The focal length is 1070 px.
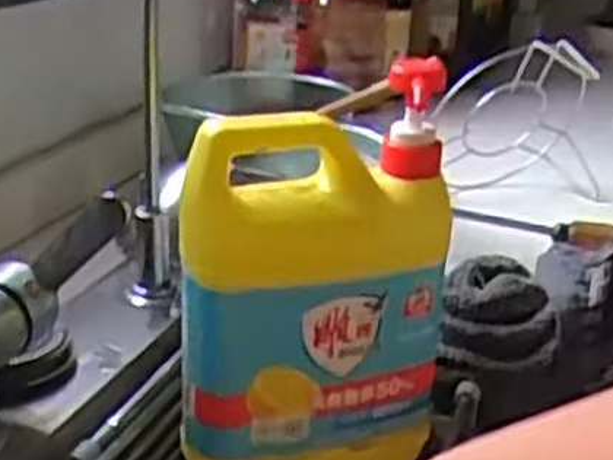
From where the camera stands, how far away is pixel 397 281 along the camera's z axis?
57.0cm

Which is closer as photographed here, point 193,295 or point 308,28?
point 193,295

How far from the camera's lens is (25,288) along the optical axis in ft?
1.782

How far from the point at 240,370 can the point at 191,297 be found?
0.150 feet

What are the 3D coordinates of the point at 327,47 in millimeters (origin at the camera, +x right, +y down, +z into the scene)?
(23, -196, 1167)

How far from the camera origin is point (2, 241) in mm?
833

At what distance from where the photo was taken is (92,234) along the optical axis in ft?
2.015

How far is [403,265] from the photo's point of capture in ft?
1.865

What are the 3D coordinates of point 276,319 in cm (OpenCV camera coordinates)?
(-1.5, 4.6, 54.6)

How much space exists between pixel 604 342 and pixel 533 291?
52 mm

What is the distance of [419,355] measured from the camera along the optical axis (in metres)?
0.594

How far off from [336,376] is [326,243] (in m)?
0.077

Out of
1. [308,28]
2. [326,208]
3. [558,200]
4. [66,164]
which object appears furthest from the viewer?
[308,28]

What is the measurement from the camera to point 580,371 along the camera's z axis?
62.5 cm

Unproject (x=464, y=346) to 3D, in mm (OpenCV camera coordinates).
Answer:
(93, 69, 625)

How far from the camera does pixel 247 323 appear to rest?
1.786 ft

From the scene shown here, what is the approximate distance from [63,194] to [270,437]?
0.332 meters

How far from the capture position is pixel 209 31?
1076 millimetres

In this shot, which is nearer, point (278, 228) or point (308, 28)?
point (278, 228)

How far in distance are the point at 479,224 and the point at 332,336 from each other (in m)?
0.249

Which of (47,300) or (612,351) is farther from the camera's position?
(612,351)

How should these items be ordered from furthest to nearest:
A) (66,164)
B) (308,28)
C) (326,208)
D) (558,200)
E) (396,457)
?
(308,28) → (558,200) → (66,164) → (396,457) → (326,208)

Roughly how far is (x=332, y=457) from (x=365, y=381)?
1.92 inches
